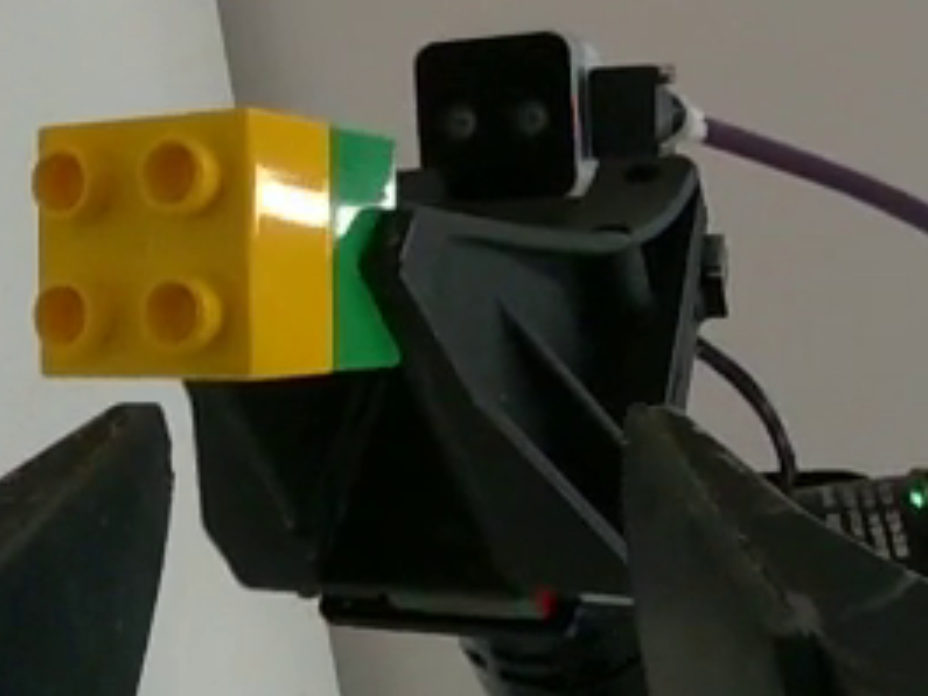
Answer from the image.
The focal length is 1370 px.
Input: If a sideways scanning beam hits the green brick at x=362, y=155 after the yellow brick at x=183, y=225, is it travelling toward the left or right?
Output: right
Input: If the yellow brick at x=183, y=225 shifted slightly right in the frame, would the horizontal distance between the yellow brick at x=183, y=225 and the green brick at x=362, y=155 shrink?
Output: yes
